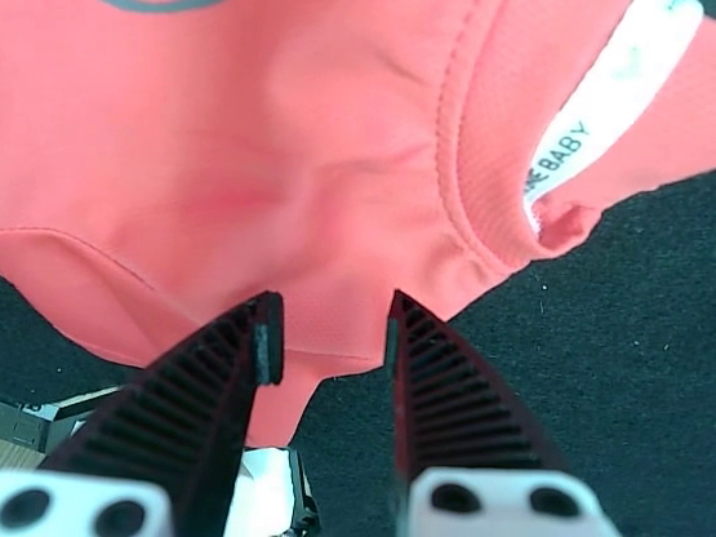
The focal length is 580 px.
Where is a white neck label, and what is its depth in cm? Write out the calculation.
Pixel: (625, 74)
Edges: (576, 86), (633, 123)
Apparent span = √((633 − 576)² + (123 − 86)²) = 68 px
Actual span ≈ 1.3 cm
Depth = focal length × actual span ÷ apparent span = 580 × 1.3 ÷ 68 = 11.1 cm
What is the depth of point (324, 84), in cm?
12.0
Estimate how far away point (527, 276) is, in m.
0.181
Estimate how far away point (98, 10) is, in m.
0.128
